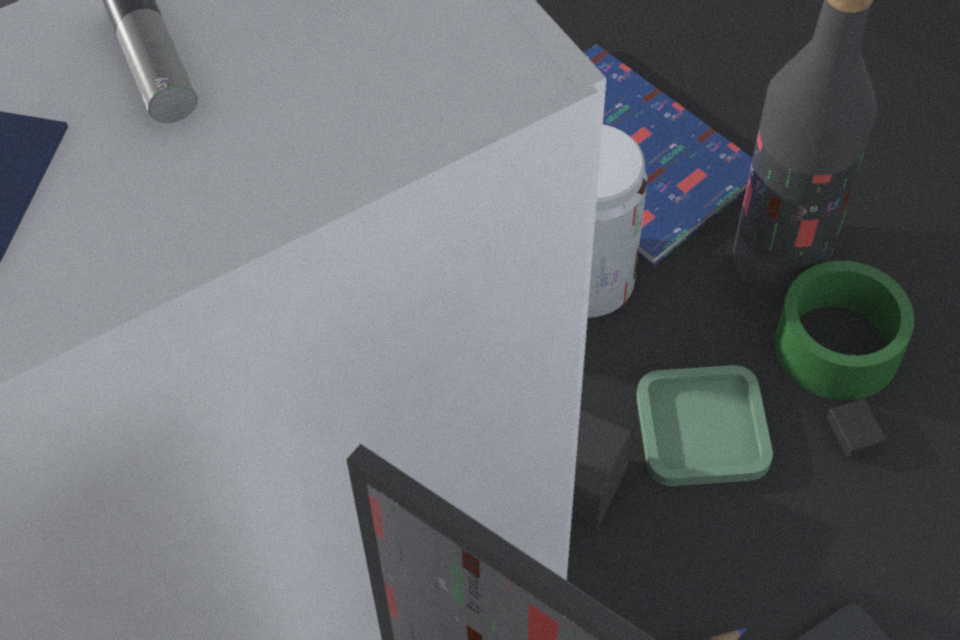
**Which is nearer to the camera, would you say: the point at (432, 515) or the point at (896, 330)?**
The closer one is the point at (432, 515).

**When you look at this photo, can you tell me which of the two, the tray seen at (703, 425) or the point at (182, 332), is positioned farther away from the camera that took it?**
It would be the tray seen at (703, 425).

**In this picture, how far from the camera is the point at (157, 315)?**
48.6 centimetres from the camera.

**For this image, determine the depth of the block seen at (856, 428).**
About 106.4 centimetres from the camera.

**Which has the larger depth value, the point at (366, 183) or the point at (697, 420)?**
The point at (697, 420) sits farther back.

